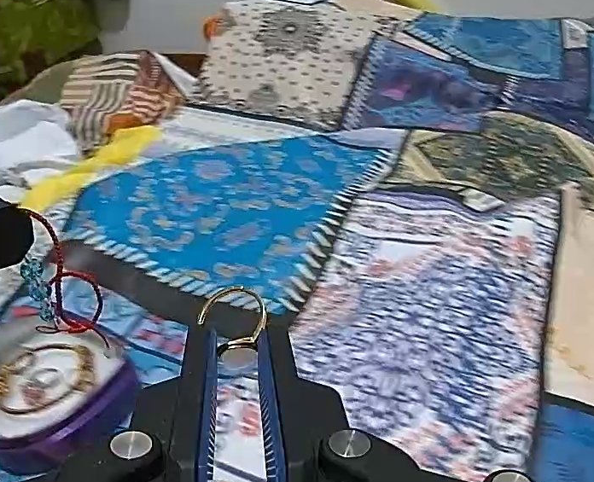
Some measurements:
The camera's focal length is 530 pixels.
Comparing pixel (x=282, y=357) and pixel (x=434, y=220), the more distant object is pixel (x=434, y=220).
Of pixel (x=394, y=196) and pixel (x=98, y=37), nearest the camera position is pixel (x=394, y=196).
Depth comparison of pixel (x=154, y=403) and pixel (x=485, y=266): the farther is pixel (x=485, y=266).
Pixel (x=144, y=2) lies at roughly 166.6 cm from the camera.
The real-world distance between pixel (x=154, y=403) and pixel (x=434, y=220) is approximately 32.6 cm.
